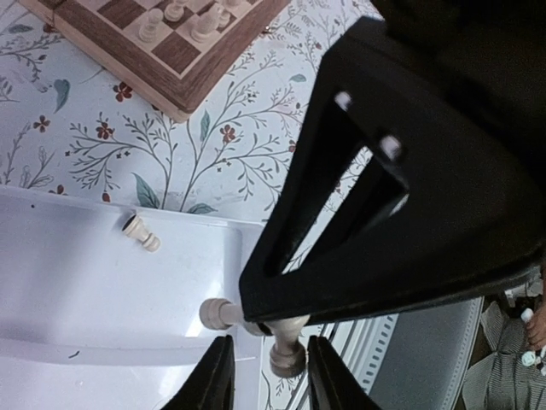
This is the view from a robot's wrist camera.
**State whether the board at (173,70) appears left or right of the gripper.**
left

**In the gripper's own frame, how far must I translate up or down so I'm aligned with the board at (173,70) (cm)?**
9.1 up

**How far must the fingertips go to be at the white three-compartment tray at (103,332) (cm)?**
14.4

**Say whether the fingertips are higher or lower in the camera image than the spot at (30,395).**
higher

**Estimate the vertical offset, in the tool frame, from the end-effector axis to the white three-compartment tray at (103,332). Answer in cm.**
6.8 down

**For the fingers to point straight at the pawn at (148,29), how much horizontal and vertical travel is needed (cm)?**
9.4 left / 12.6 up

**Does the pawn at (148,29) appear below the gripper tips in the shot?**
no

